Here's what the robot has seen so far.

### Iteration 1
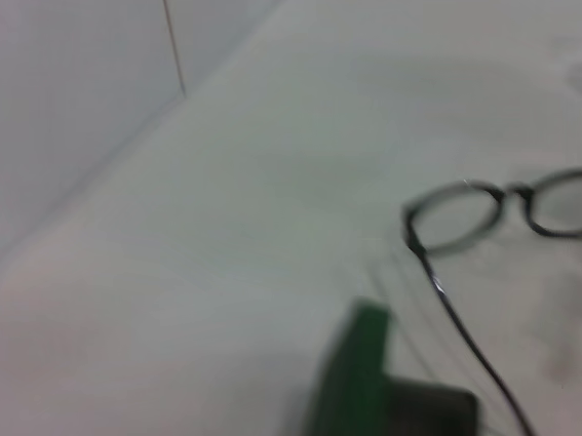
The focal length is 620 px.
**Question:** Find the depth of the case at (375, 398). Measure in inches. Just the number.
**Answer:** 9.2


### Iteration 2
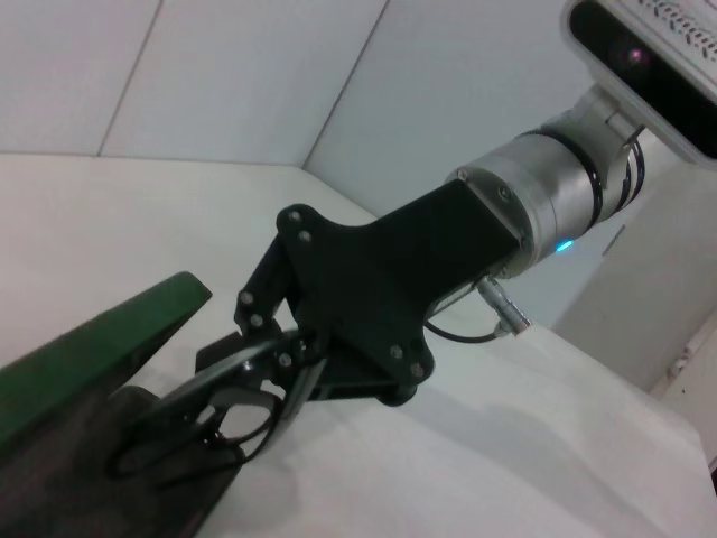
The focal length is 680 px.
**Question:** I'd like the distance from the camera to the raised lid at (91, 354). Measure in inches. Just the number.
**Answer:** 8.2

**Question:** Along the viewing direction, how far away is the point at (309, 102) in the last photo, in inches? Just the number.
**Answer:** 32.6


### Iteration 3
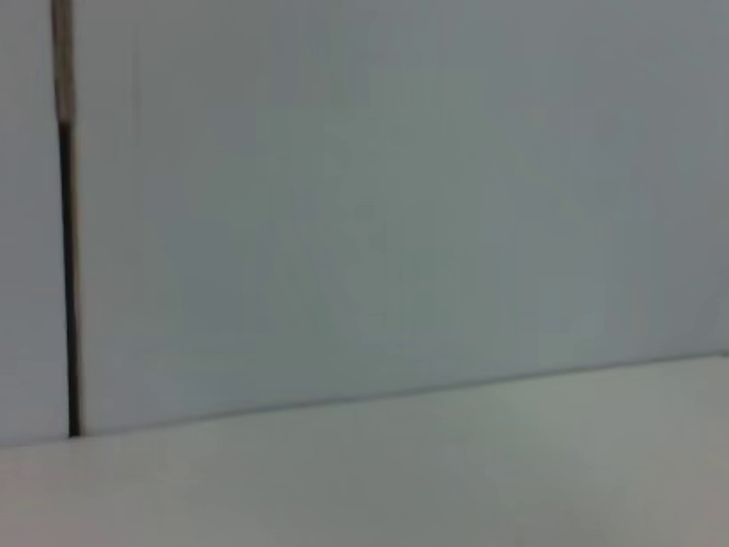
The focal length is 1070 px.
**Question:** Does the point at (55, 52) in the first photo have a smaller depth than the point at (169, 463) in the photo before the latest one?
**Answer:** No.

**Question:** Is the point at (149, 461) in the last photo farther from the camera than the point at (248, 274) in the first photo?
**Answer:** No.

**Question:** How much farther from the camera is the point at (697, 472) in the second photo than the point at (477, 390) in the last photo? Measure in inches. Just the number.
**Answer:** 10.6

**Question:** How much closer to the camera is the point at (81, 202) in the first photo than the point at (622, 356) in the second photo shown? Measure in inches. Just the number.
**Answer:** 52.9

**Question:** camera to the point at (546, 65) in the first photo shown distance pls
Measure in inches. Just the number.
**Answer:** 21.8

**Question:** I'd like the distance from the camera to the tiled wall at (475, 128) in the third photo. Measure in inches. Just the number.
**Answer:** 13.1

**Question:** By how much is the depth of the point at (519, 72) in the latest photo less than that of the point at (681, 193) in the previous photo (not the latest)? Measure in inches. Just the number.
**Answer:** 51.8

